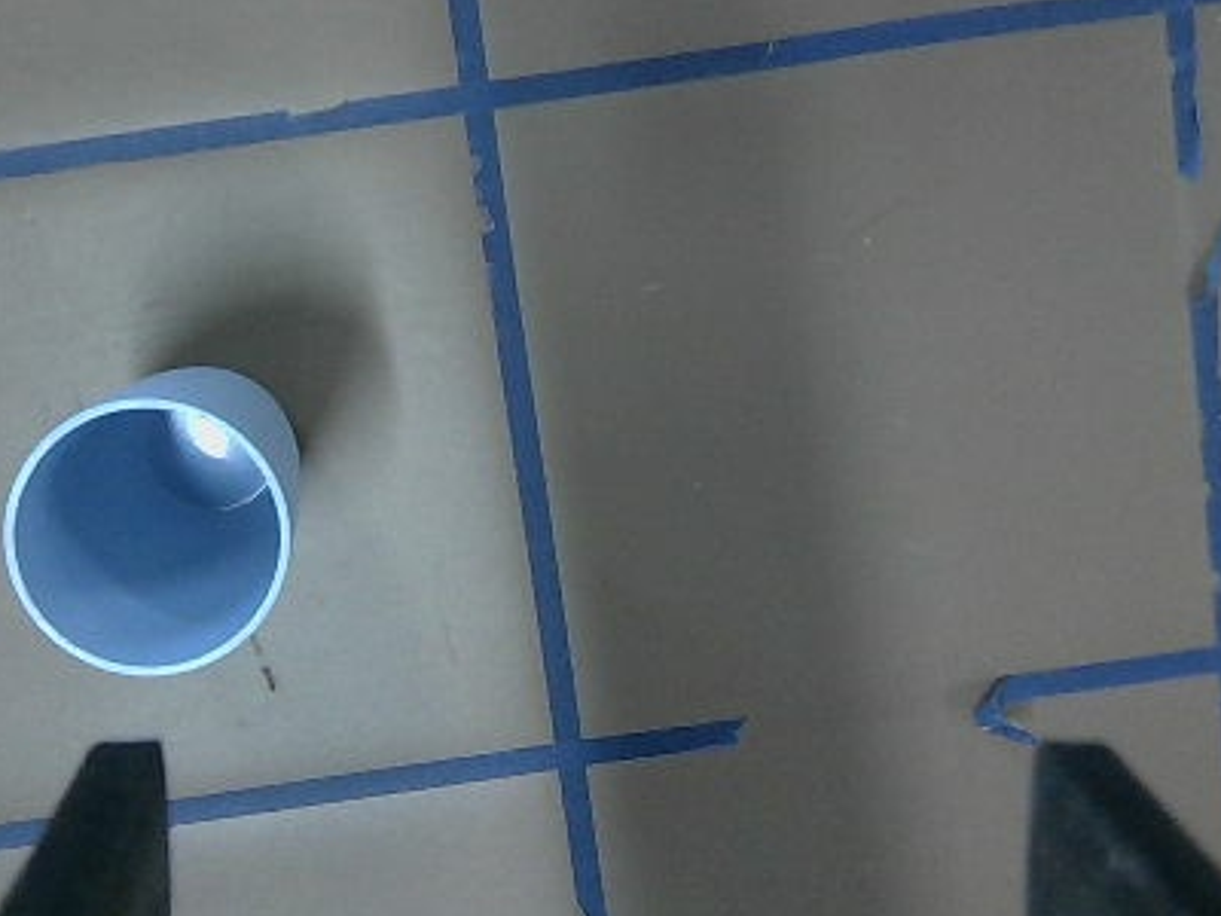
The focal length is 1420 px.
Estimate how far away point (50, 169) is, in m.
0.48
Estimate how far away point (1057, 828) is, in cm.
13.9
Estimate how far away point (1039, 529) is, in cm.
50.5
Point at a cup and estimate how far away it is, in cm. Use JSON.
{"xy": [148, 523], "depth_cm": 48.3}
